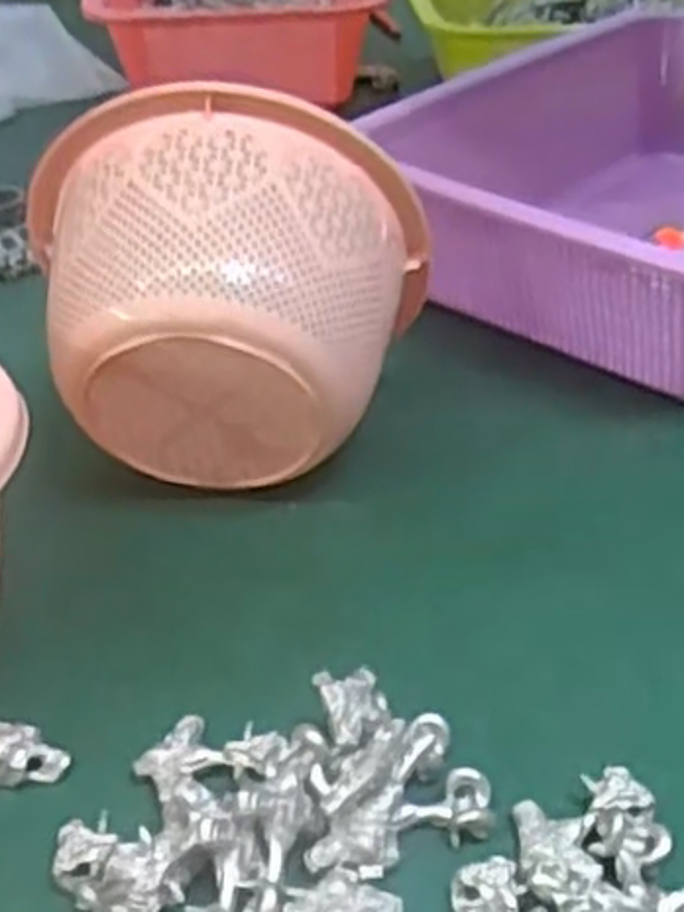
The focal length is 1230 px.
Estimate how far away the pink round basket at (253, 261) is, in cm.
44.2
